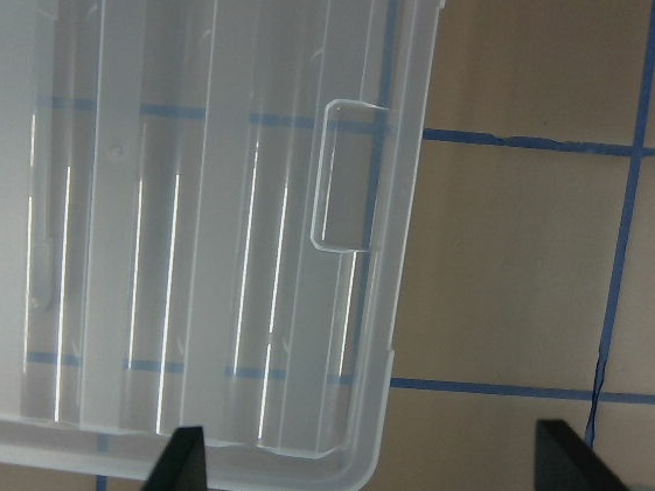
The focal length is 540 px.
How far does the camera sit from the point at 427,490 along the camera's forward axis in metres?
0.547

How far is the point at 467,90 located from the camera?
480 mm

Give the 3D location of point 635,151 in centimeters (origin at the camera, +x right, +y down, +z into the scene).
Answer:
(28.0, -8.6, 49.2)

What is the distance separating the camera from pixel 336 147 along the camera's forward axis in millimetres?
488

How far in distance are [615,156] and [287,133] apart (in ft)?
0.979

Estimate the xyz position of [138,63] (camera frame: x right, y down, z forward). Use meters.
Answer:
(-0.165, -0.159, 0.472)

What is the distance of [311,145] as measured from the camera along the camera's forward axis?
487 millimetres

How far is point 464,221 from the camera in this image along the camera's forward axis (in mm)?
500

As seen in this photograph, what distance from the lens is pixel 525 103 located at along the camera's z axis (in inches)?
19.02

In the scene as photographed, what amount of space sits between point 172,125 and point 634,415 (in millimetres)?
524

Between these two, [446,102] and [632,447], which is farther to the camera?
[632,447]

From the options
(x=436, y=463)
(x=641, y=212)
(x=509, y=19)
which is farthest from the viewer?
(x=436, y=463)

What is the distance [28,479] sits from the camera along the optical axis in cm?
53.7

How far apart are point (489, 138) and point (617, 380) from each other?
0.270m

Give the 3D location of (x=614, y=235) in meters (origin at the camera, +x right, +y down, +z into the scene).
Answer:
(0.267, -0.010, 0.505)

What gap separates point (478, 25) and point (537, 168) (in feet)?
0.452

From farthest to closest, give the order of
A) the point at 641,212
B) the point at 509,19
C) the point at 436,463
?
the point at 436,463 > the point at 641,212 > the point at 509,19

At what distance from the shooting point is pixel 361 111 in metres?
0.482

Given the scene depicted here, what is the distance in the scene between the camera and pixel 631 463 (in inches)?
21.52

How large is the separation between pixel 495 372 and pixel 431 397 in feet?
0.218

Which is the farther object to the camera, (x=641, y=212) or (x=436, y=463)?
(x=436, y=463)

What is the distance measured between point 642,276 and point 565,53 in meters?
0.221
